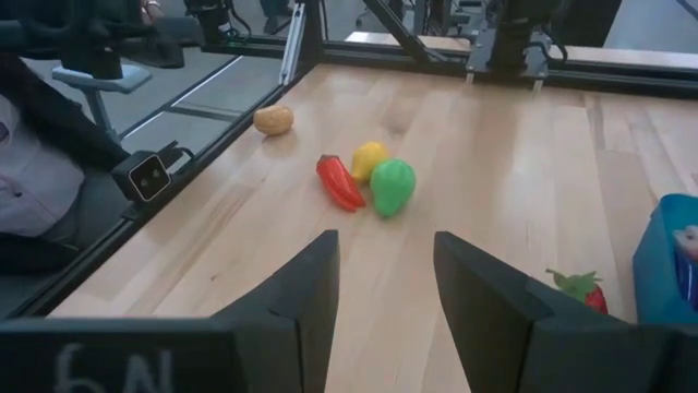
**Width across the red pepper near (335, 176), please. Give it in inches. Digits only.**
1.2

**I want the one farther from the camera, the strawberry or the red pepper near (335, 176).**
red pepper

